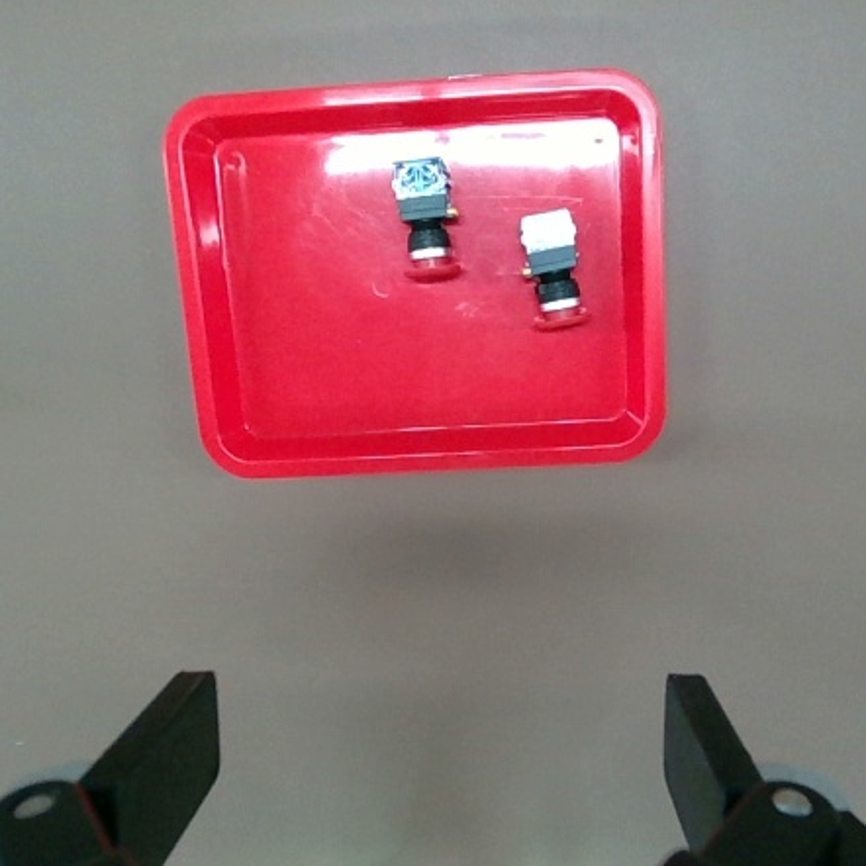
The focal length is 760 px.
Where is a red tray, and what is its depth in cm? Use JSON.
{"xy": [336, 365], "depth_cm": 55.9}
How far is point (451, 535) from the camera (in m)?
0.58
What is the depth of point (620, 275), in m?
0.54
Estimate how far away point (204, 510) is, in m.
0.58
